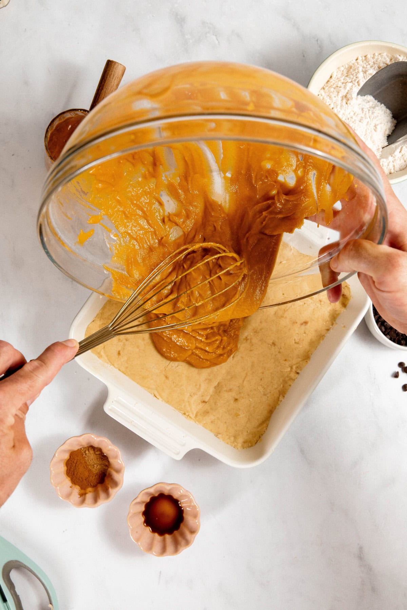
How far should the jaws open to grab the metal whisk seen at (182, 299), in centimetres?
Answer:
The metal whisk seen at (182, 299): about 5 cm.
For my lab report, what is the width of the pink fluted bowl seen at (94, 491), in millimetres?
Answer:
61 mm or so.
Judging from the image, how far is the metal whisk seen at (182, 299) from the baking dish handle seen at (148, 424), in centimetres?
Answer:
My estimate is 10 cm.
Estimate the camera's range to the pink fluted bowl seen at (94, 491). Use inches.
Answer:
Depth: 19 in.
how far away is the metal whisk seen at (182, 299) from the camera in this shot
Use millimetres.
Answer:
Looks like 482 mm.
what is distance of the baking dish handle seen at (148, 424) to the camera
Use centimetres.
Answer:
About 48 cm from the camera.
